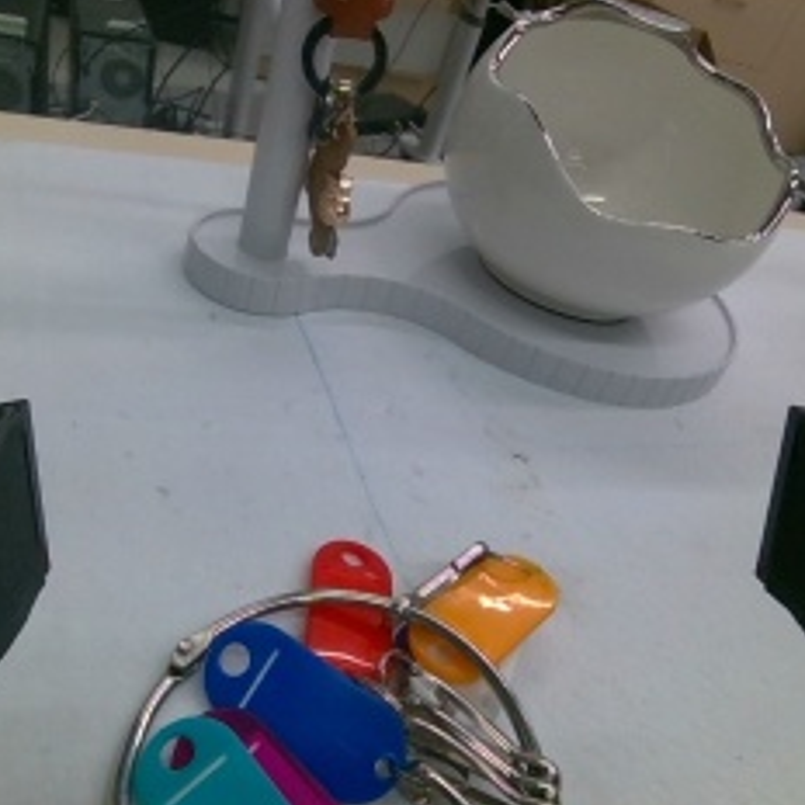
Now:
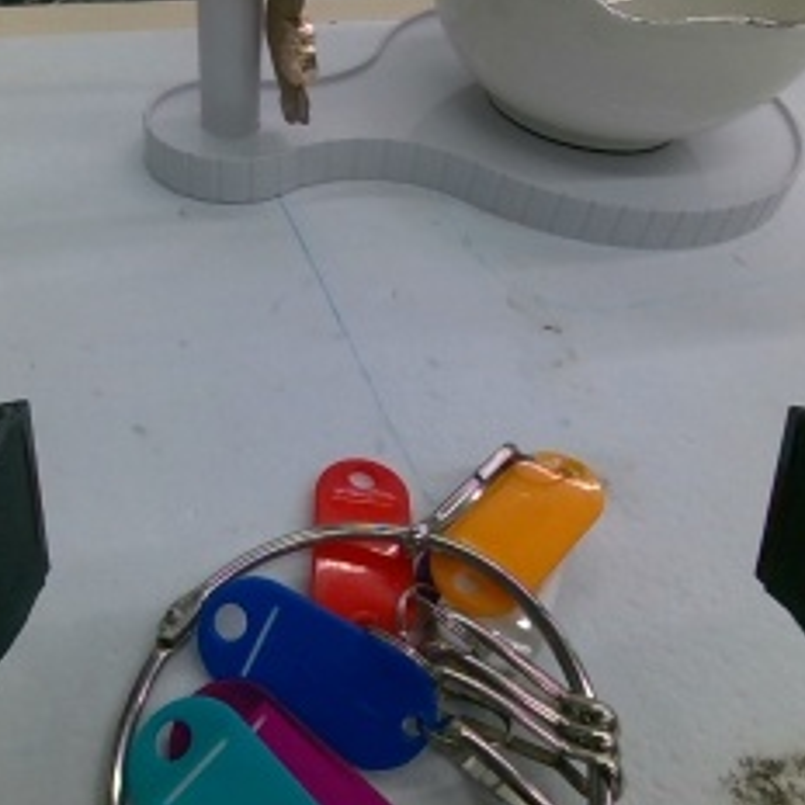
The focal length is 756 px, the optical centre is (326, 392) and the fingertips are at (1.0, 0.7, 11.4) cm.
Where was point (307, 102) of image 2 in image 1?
[335, 240]
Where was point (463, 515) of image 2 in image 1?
[441, 594]
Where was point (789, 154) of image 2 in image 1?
[725, 343]
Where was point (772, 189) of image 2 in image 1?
[709, 369]
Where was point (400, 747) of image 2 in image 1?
[374, 783]
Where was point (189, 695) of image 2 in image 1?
[194, 716]
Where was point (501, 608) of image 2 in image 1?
[468, 677]
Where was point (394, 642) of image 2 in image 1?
[377, 688]
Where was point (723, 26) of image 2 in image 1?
[676, 233]
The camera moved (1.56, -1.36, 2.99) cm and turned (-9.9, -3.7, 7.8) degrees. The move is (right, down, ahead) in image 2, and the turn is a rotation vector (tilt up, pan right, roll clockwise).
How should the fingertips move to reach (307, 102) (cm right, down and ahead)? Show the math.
Same point in image 1: (335, 240)
Lens distortion: small
With the camera's turn undone = (335, 240) rotated by (9.9, 3.7, -7.8) degrees = (355, 94)
Shift in x = 355 - 307 = 48 px
Pixels from centre = 355 - 326 = 29 px
Depth = (focal length × move right - pixels from centre × move ahead) / shift = (756 × 1.56 - 29 × 2.99) / 48 = (1179.36 - 86.71) / 48 = 1092.65 / 48 = 22.8 cm
Right of the camera = (x - centre x) × depth / focal length = (307 - 326) × 22.8 / 756 = -0.6 cm
Down from the camera = (y - centre y) × depth / focal length = (102 - 392) × 22.8 / 756 = -8.7 cm
Offset = (right, down, depth) - fingertips = (-0.6, -8.7, 22.8) - (1.0, 0.7, 11.4) = (-1.6, -9.4, 11.4) cm
Would closing now pinch that exact spot? no
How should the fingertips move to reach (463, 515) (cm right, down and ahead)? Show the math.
Same point in image 1: (441, 594)
Lens distortion: small
With the camera's turn undone = (441, 594) rotated by (9.9, 3.7, -7.8) degrees = (505, 441)
Shift in y = 441 - 515 = -74 px
Pixels from centre = 441 - 392 = 49 px
Depth = (focal length × move down - pixels from centre × move ahead) / shift = (756 × (-1.36) - 49 × 2.99) / (-74) = (-1028.16 - 146.51) / (-74) = -1174.67 / (-74) = 15.9 cm
Right of the camera = (x - centre x) × depth / focal length = (463 - 326) × 15.9 / 756 = 2.9 cm
Down from the camera = (y - centre y) × depth / focal length = (515 - 392) × 15.9 / 756 = 2.6 cm
Offset = (right, down, depth) - fingertips = (2.9, 2.6, 15.9) - (1.0, 0.7, 11.4) = (1.9, 1.9, 4.5) cm
Would closing now pinch that exact spot? no
